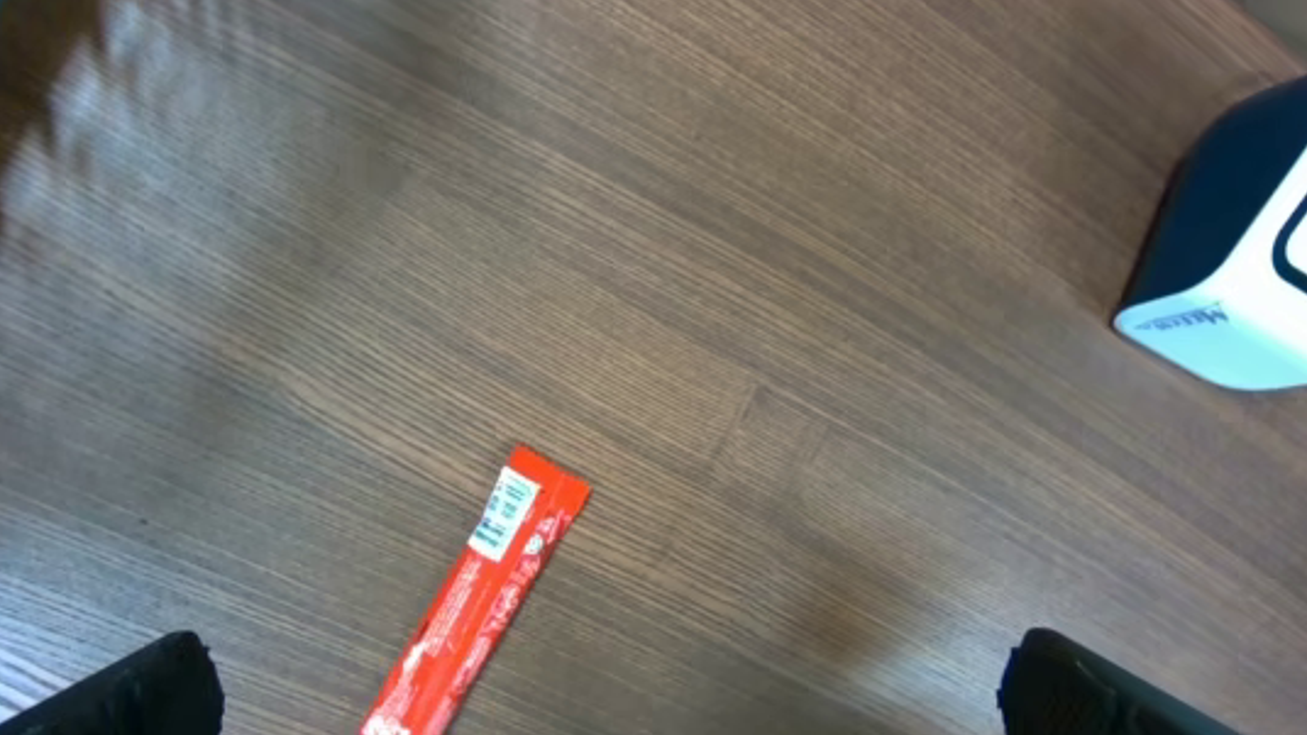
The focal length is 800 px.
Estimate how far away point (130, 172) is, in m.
0.28
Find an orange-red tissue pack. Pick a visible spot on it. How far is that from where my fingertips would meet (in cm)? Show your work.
Where the fingertips would meet: at (606, 676), depth ≈ 9.5 cm
Orange-red tissue pack: at (541, 494), depth ≈ 31.4 cm
Ahead = object depth - fingertip depth = 31.4 - 9.5 = 21.9 cm
Right of the fingertips ≈ -2.8 cm
Down from the fingertips ≈ 0.5 cm
Distance = √(ahead² + right² + down²) = √(21.9² + (-2.8)² + 0.5²) = 22.1 cm
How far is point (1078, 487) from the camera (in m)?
0.37
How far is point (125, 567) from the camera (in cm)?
28.3
